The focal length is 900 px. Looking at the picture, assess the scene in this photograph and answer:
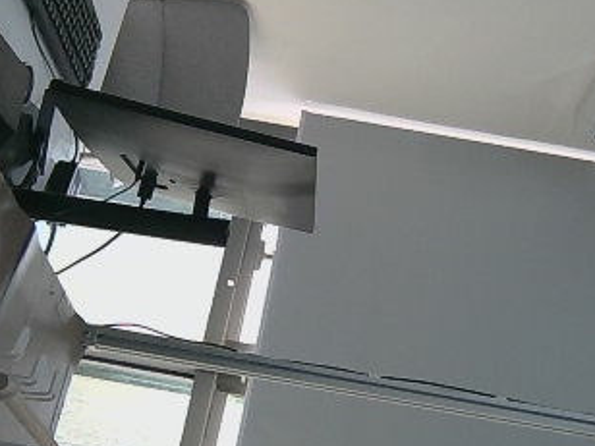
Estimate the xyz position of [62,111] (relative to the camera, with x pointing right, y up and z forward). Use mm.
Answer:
(-283, 134, 1102)

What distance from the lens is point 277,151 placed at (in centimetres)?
104.6

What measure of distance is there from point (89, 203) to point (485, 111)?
6.160ft

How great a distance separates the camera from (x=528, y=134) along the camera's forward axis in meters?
2.980

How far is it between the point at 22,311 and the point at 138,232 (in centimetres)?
20.6

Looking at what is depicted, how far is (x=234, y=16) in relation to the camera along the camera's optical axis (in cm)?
261.4

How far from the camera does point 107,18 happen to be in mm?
1687

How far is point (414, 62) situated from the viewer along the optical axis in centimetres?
273.5

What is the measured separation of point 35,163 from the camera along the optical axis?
1300 mm

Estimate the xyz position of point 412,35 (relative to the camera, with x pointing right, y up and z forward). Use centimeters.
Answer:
(32.9, 53.3, 262.7)

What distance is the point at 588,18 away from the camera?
2438 millimetres

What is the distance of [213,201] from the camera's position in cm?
137.2

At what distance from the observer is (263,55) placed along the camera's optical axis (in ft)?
9.322

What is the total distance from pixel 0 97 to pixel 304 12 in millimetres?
1641

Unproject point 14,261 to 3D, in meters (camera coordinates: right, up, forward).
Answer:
(-0.347, -0.048, 1.105)
